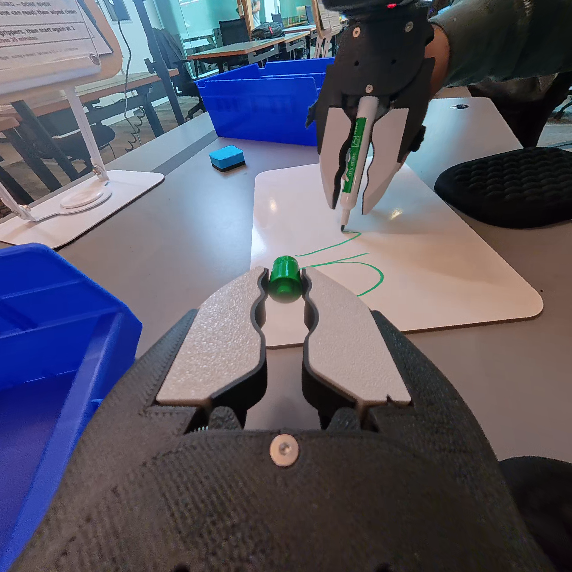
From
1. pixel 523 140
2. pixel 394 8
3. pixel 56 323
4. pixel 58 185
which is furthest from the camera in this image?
pixel 58 185

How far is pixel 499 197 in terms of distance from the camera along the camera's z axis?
0.25m

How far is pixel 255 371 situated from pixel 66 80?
45.2 centimetres

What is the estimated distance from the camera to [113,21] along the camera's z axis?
13.069 feet

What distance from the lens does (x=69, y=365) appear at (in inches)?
7.17

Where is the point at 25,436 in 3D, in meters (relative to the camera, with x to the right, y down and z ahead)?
(-0.171, 0.099, 0.158)

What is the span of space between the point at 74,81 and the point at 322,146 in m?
0.34

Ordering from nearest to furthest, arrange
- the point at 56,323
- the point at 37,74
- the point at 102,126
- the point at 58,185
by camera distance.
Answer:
the point at 56,323, the point at 37,74, the point at 58,185, the point at 102,126

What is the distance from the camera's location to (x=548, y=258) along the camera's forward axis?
0.697 feet

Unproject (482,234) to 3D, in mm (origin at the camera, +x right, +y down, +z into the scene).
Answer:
(199, -52, 243)

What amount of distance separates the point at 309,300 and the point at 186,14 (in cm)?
700.2

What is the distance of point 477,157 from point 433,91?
0.18 meters

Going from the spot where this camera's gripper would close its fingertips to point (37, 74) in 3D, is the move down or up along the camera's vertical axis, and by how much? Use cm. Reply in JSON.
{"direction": "up", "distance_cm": 23.4}

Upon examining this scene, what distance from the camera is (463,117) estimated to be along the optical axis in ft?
1.53

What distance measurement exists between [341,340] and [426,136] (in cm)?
50.3

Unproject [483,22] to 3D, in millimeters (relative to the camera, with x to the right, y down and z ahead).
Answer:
(175, -234, 213)

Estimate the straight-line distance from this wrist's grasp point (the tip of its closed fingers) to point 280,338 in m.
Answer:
0.07

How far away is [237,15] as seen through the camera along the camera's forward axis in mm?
4403

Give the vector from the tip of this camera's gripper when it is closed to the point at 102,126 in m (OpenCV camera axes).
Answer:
(-1.447, -1.247, 1.744)

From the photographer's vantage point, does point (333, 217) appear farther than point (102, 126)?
No

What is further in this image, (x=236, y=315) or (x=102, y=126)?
(x=102, y=126)

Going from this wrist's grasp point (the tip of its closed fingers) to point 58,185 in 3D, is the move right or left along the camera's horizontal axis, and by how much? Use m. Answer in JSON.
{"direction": "left", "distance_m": 1.487}

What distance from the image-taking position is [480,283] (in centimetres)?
20.1

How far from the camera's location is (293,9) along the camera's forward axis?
15.272 ft

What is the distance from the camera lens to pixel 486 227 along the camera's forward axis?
0.25 meters

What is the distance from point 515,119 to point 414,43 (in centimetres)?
85.0

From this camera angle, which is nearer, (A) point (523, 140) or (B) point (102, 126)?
(A) point (523, 140)
